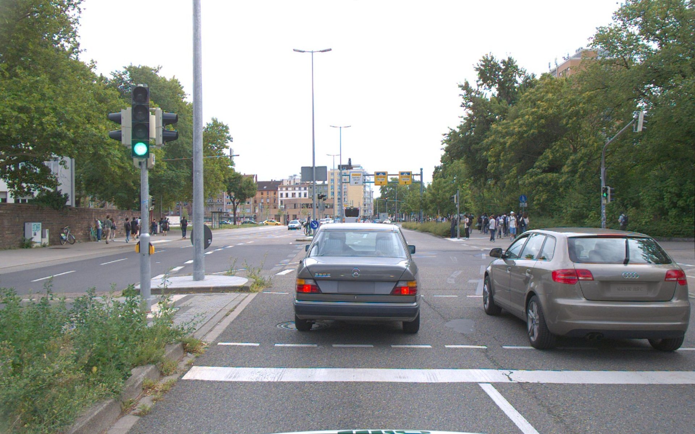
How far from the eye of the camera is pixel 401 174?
77.8 meters

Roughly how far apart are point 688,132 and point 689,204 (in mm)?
4705

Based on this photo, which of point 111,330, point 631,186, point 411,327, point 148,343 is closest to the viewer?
point 111,330

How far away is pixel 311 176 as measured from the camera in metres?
39.7

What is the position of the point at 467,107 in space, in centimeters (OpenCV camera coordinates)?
(1290, -1137, 6585)

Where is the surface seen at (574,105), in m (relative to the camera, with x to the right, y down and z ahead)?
(16.81, -7.79, 44.34)

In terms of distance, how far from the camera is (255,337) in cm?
752

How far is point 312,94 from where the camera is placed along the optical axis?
130 feet

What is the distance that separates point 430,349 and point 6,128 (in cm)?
2758

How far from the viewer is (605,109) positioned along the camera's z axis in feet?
131

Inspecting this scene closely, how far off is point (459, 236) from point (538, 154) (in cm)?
1250

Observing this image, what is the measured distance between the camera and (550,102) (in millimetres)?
44115

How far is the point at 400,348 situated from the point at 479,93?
59.2m

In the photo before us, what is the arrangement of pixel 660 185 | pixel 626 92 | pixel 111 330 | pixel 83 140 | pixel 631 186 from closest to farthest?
pixel 111 330
pixel 83 140
pixel 626 92
pixel 660 185
pixel 631 186

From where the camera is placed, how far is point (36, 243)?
105 ft

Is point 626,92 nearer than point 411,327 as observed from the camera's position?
No

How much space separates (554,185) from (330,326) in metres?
39.3

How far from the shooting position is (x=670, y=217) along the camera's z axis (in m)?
35.5

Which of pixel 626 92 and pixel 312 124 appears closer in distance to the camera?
pixel 626 92

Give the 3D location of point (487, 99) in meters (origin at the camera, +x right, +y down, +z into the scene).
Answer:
(14.72, -11.96, 64.27)

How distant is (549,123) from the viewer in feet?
151

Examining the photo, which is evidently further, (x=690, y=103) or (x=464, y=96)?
(x=464, y=96)

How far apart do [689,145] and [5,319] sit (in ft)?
128
